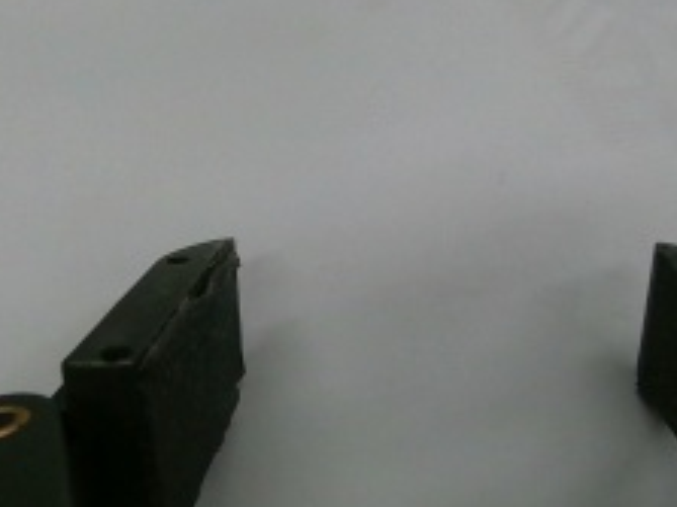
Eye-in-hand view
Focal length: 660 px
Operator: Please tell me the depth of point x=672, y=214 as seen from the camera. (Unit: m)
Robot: The camera is 0.121 meters from point x=672, y=214.
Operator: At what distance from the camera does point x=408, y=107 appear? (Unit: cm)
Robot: Close to 13.8 centimeters.
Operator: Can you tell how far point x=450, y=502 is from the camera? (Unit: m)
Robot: It's about 0.101 meters away.
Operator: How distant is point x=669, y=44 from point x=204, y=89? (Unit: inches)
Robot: approx 4.1 inches
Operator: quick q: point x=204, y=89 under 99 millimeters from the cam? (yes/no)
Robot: no
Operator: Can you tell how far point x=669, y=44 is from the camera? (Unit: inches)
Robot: About 5.6 inches.
